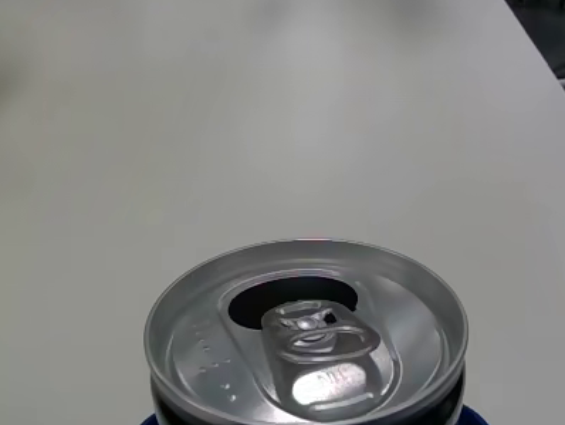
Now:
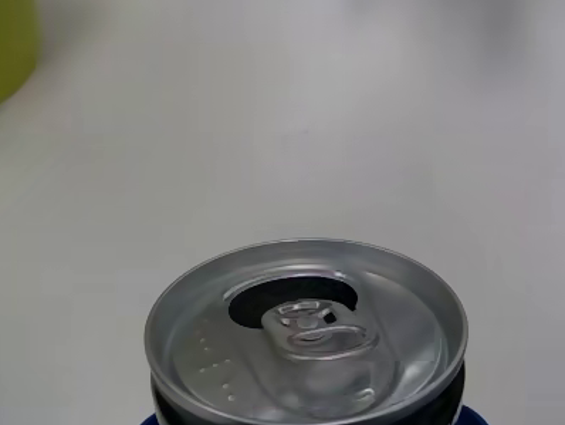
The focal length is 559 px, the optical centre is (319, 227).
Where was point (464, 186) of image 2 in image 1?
[414, 121]
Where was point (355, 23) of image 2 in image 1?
[271, 35]
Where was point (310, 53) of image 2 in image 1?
[232, 63]
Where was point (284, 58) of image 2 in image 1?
[207, 72]
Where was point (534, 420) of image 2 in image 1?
[560, 291]
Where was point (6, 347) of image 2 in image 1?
out of view
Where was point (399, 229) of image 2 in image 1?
[356, 167]
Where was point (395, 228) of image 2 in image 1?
[351, 167]
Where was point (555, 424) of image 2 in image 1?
out of view
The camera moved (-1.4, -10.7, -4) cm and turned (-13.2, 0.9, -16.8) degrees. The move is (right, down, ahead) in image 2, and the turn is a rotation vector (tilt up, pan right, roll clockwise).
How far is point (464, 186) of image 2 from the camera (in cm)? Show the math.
In image 1: (414, 121)
Lens distortion: small
Without the rotation = (414, 121) rotated by (13.2, -0.9, 16.8) degrees = (459, 15)
Parallax in y = 15 - 186 = -171 px
Pixels from centre = 15 - 227 = -212 px
Depth = (focal length * move down - pixels from centre * move ahead) / parallax = (559 * (-10.7) - (-212) * (-4)) / (-171) = (-5981.3 - 848) / (-171) = -6829.3 / (-171) = 39.9 cm
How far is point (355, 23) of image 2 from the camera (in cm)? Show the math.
In image 1: (271, 35)
Lens distortion: small
Without the rotation = (271, 35) rotated by (13.2, -0.9, 16.8) degrees = (341, -131)
Parallax in y = -131 - 23 = -154 px
Pixels from centre = -131 - 227 = -358 px
Depth = (focal length * move down - pixels from centre * move ahead) / parallax = (559 * (-10.7) - (-358) * (-4)) / (-154) = (-5981.3 - 1432) / (-154) = -7413.3 / (-154) = 48.1 cm
